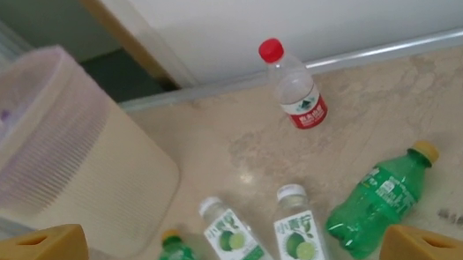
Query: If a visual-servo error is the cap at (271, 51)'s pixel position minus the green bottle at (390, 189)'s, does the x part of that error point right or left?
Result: left
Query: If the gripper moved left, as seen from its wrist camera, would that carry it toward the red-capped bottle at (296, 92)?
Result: no
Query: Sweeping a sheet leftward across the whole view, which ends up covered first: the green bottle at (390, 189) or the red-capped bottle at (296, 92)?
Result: the green bottle
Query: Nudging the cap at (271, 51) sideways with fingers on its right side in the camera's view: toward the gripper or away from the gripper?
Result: toward the gripper
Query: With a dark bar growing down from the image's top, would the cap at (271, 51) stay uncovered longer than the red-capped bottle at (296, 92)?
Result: no
